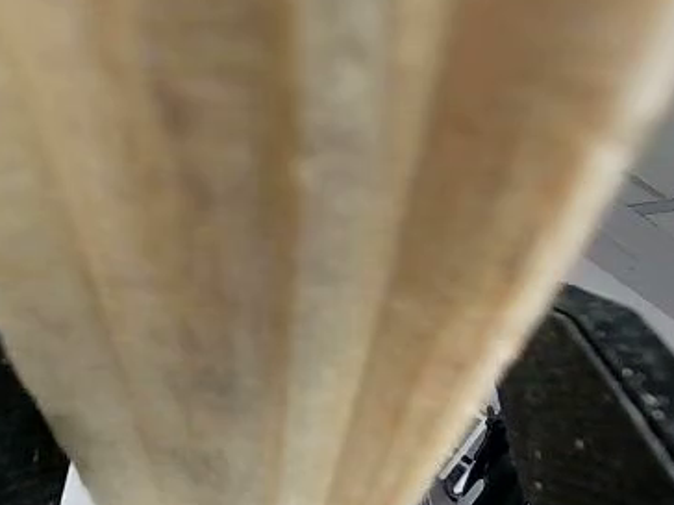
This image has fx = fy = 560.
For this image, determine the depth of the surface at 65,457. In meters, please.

0.072m.

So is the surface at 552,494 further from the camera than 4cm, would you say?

Yes.

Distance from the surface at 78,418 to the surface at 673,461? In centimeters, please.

6.4cm.

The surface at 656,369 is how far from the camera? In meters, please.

0.065m.

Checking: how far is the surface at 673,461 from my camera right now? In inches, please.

2.2in.

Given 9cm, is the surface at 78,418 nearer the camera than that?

Yes.

